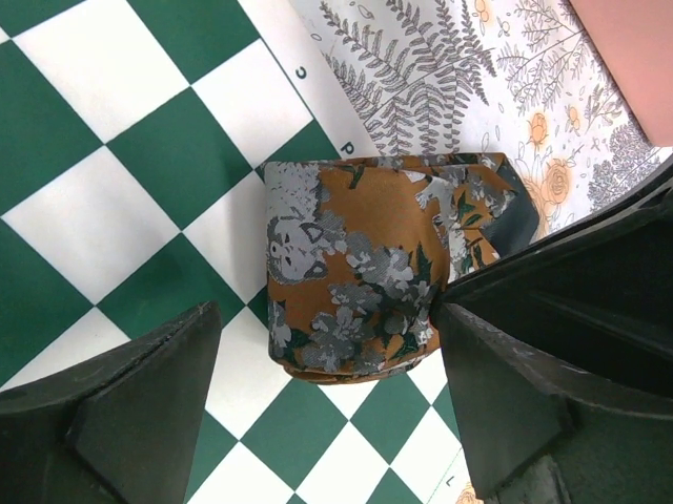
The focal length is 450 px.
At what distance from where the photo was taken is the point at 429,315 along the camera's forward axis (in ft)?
0.518

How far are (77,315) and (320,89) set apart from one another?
12.7 cm

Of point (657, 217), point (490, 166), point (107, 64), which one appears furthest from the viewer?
point (490, 166)

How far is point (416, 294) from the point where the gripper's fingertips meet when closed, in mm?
31

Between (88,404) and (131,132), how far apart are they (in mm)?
105

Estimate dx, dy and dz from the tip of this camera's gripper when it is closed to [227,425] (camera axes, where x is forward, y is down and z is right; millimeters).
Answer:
(20, 45, -38)

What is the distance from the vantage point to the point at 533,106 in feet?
0.933

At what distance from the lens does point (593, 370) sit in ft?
0.450

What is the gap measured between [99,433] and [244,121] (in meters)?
0.127

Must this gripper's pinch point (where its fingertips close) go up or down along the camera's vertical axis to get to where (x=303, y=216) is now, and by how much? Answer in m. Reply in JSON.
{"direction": "up", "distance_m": 0.031}

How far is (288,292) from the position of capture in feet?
0.480

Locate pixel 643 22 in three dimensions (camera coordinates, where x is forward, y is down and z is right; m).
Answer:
(0.289, -0.147, 0.196)

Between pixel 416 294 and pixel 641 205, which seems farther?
pixel 416 294

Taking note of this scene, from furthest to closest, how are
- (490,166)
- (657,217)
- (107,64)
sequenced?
1. (490,166)
2. (107,64)
3. (657,217)

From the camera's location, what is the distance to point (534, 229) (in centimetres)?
27.0

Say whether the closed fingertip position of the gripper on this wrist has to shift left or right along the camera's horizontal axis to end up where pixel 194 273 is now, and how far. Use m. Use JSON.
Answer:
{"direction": "left", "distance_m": 0.048}

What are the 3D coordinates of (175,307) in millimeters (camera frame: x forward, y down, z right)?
(158, 19, -57)

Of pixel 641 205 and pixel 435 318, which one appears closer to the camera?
pixel 641 205

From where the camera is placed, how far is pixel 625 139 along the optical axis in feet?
1.170

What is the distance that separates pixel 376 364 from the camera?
148 millimetres

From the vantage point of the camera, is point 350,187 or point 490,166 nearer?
point 350,187

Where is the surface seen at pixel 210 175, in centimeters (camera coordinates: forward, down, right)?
(16.5, -2.8, -4.6)

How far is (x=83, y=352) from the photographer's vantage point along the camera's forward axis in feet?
0.465

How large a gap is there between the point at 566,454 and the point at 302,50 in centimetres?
17.2

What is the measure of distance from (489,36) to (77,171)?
22.8cm

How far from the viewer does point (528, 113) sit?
281 millimetres

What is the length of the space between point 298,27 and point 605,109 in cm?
26.4
